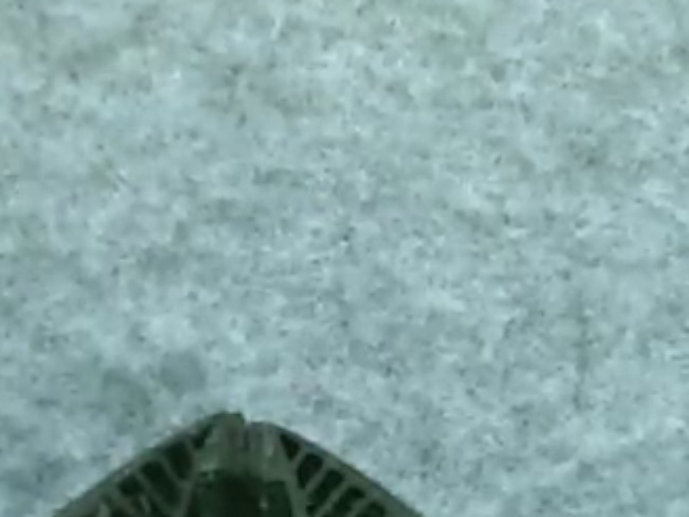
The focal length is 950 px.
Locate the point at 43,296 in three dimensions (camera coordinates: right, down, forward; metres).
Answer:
(-0.045, 0.006, 0.141)

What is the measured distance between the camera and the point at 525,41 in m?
0.162

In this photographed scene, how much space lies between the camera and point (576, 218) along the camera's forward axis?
157 millimetres

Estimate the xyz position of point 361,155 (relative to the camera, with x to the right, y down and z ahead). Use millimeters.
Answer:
(3, -17, 154)

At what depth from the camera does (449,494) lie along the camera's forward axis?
0.473 ft

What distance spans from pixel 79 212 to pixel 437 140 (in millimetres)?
58

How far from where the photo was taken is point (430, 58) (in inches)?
6.26

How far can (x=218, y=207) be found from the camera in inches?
5.83

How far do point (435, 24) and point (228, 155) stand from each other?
4.2cm

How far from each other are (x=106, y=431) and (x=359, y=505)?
0.157 ft

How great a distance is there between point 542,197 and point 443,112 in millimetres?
21

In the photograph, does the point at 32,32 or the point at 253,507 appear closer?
the point at 253,507

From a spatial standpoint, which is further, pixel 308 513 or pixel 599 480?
pixel 599 480

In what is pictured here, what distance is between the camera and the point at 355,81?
0.156 metres

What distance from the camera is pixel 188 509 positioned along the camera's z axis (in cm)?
10.7

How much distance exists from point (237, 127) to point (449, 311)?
0.045 metres

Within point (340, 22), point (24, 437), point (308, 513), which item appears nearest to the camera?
point (308, 513)

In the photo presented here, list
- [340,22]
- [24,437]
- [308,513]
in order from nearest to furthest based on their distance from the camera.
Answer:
[308,513]
[24,437]
[340,22]

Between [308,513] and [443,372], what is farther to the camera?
[443,372]

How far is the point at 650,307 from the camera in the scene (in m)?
0.155

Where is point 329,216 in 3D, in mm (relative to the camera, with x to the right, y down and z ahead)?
(-2, -7, 150)

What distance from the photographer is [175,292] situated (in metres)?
0.144
